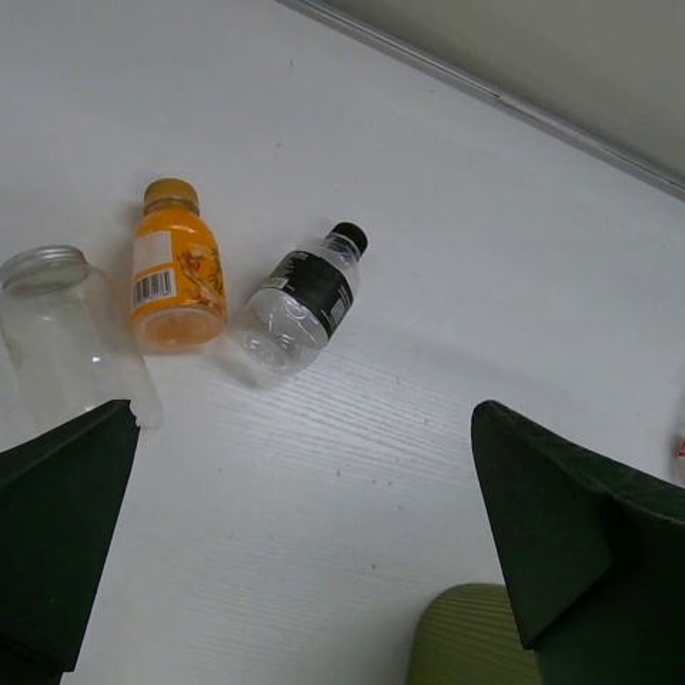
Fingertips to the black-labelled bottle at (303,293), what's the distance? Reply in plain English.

About 25 centimetres.

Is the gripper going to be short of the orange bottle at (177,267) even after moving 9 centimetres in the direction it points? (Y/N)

Y.

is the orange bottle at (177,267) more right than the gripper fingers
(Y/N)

N.

